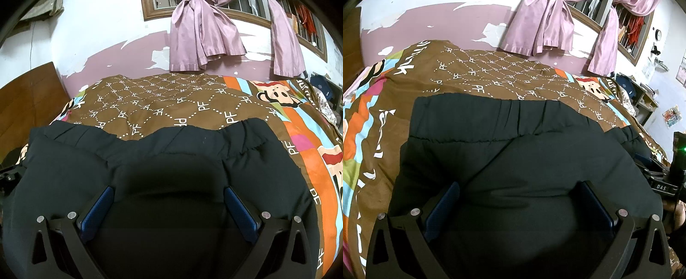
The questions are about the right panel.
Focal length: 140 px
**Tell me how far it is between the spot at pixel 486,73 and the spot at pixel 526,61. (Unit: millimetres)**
~370 millimetres.

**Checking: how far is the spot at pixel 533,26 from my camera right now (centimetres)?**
~62 centimetres.

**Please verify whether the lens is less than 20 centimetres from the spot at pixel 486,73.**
No.

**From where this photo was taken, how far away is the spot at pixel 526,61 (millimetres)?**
~715 millimetres.

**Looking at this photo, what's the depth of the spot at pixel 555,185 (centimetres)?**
~10 centimetres.

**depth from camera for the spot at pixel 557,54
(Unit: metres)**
~0.88 metres.

